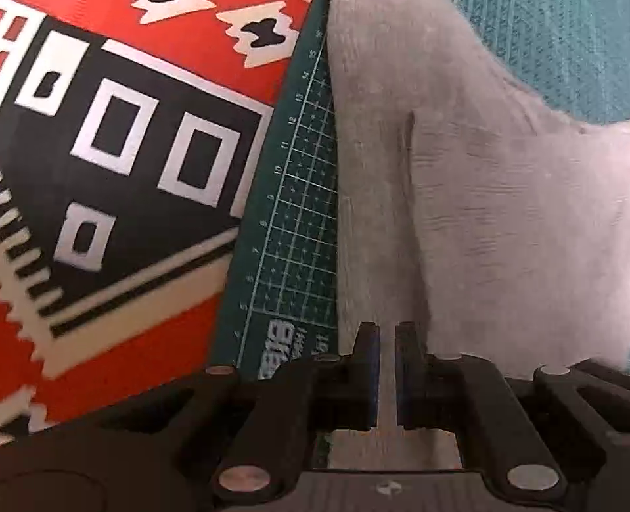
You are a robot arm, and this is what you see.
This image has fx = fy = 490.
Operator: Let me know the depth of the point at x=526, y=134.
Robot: Close to 21.3 cm.
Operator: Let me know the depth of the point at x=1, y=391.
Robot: Close to 13.5 cm.
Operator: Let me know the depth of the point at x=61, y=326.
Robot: Close to 14.5 cm.
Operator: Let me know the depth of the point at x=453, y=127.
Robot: Close to 18.7 cm.
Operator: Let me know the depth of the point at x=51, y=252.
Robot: Close to 14.4 cm.
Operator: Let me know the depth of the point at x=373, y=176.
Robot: Close to 17.8 cm.
